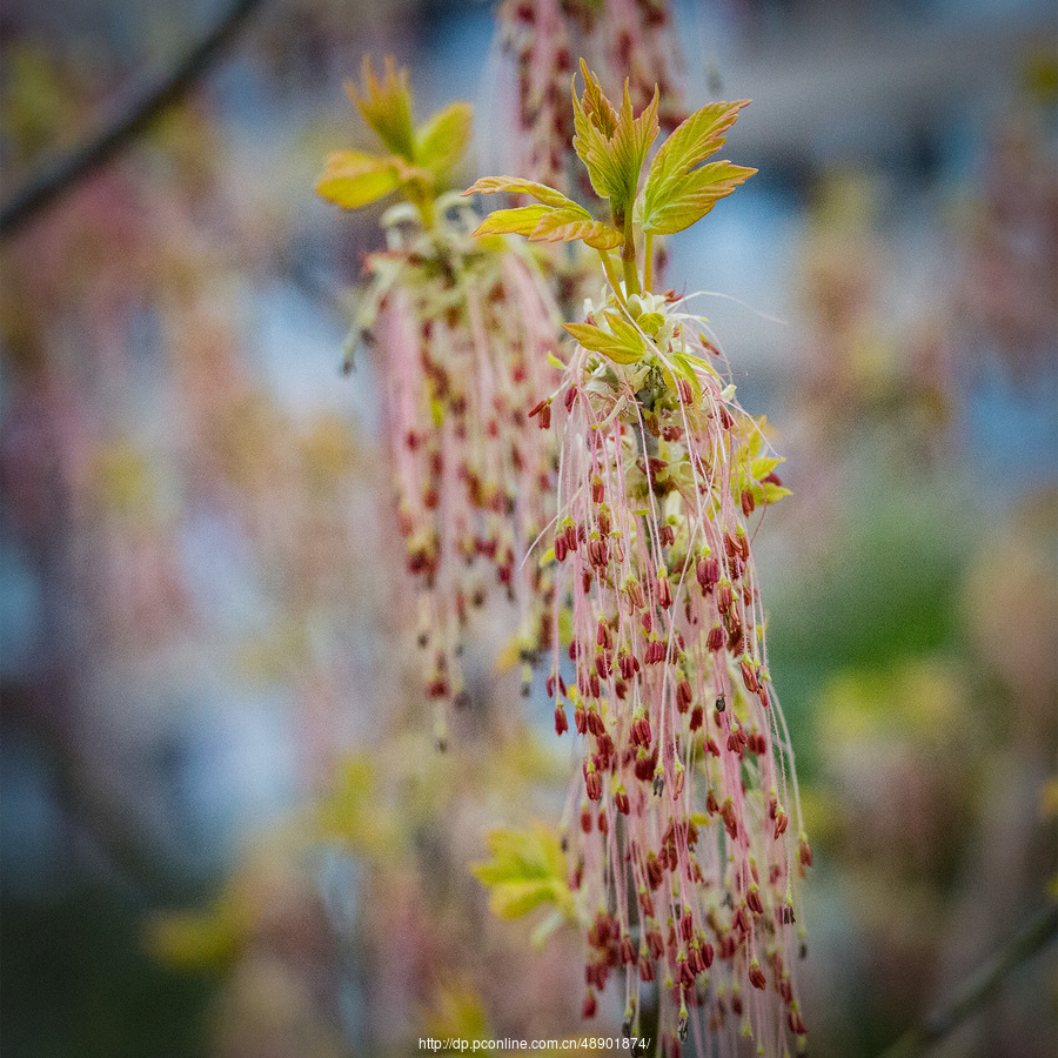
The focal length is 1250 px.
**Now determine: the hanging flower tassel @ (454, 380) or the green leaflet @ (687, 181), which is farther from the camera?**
hanging flower tassel

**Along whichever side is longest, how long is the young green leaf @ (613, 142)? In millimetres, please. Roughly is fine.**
18

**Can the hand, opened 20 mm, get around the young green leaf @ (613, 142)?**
Yes

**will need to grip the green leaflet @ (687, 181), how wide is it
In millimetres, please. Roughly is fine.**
9

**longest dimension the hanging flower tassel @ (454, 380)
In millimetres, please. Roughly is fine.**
94

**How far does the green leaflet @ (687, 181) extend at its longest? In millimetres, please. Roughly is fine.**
17

